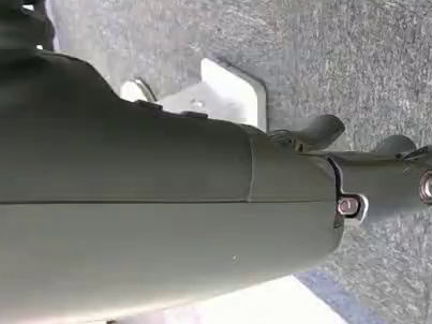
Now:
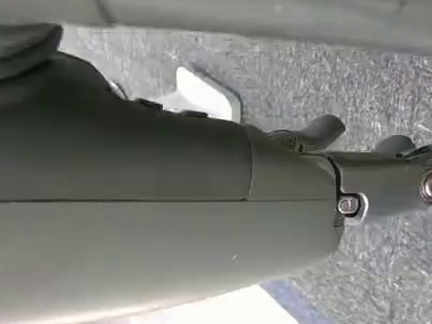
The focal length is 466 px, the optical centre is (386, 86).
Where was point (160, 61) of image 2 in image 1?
[184, 55]
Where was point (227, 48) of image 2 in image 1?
[250, 36]
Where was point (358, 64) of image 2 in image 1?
[384, 42]
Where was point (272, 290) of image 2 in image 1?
[305, 278]
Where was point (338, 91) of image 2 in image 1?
[364, 71]
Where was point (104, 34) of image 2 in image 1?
[129, 34]
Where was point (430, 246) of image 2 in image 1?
out of view
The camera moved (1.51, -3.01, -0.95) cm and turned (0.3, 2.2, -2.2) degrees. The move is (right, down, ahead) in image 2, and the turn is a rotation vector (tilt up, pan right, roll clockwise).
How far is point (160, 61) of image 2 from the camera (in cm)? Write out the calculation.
Match in image 1: (184, 55)
Lens distortion: small
Corrected for the turn = (184, 55) rotated by (-0.3, -2.2, 2.2) degrees = (164, 49)
Parallax in y = 49 - 61 = -12 px
Pixels from centre = 49 - 86 = -37 px
Depth = (focal length * move down - pixels from centre * move ahead) / parallax = (466 * (-3.01) - (-37) * (-0.95)) / (-12) = (-1402.66 - 35.15) / (-12) = -1437.81 / (-12) = 119.8 cm
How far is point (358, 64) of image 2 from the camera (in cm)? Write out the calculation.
Match in image 1: (384, 42)
Lens distortion: small
Corrected for the turn = (384, 42) rotated by (-0.3, -2.2, 2.2) degrees = (368, 44)
Parallax in y = 44 - 64 = -20 px
Pixels from centre = 44 - 86 = -42 px
Depth = (focal length * move down - pixels from centre * move ahead) / parallax = (466 * (-3.01) - (-42) * (-0.95)) / (-20) = (-1402.66 - 39.9) / (-20) = -1442.56 / (-20) = 72.1 cm
